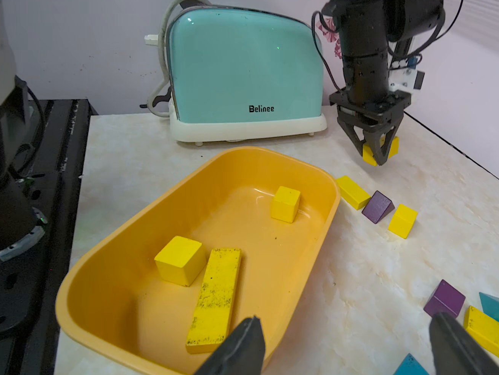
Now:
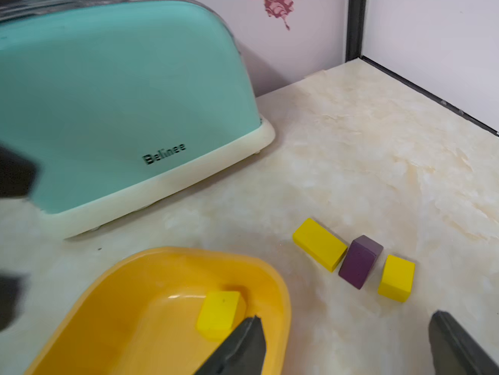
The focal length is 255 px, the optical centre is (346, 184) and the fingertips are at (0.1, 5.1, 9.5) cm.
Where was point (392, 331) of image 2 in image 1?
[395, 250]
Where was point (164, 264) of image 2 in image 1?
[258, 160]
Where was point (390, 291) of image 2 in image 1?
[397, 226]
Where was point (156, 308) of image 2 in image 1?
[240, 193]
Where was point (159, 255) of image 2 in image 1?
[258, 151]
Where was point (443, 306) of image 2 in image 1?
[432, 249]
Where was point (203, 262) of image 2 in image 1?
[284, 165]
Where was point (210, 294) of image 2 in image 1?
[279, 189]
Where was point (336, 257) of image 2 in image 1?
[361, 200]
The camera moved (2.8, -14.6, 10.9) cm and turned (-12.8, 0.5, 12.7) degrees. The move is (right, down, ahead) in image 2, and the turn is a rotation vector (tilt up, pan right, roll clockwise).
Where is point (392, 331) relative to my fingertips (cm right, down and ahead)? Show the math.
Same point in image 1: (395, 250)
Lens distortion: small
Without the rotation = (395, 250) rotated by (12.8, -0.5, -12.7) degrees = (398, 180)
Parallax in y = 180 - 331 = -151 px
Pixels from centre = 180 - 184 = -4 px
Depth = (focal length * move down - pixels from centre * move ahead) / parallax = (255 * (-14.6) - (-4) * 10.9) / (-151) = (-3723 - (-43.6)) / (-151) = -3679.4 / (-151) = 24.4 cm
Right of the camera ~ 4.4 cm
Down from the camera ~ 13.1 cm
From the fingertips = (right, down, depth) - fingertips = (4.4, 13.1, 24.4) - (0.1, 5.1, 9.5) = (4.3, 8.0, 14.9) cm
If I closed now, would that point be between the fingertips? no
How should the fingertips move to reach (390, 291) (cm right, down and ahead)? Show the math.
Same point in image 1: (397, 226)
Lens distortion: small
Without the rotation = (397, 226) rotated by (12.8, -0.5, -12.7) degrees = (396, 157)
Parallax in y = 157 - 291 = -134 px
Pixels from centre = 157 - 184 = -27 px
Depth = (focal length * move down - pixels from centre * move ahead) / parallax = (255 * (-14.6) - (-27) * 10.9) / (-134) = (-3723 - (-294.3)) / (-134) = -3428.7 / (-134) = 25.6 cm
Right of the camera ~ 4.4 cm
Down from the camera ~ 10.0 cm
From the fingertips = (right, down, depth) - fingertips = (4.4, 10.0, 25.6) - (0.1, 5.1, 9.5) = (4.3, 4.9, 16.1) cm
If I closed now, would that point be between the fingertips? no
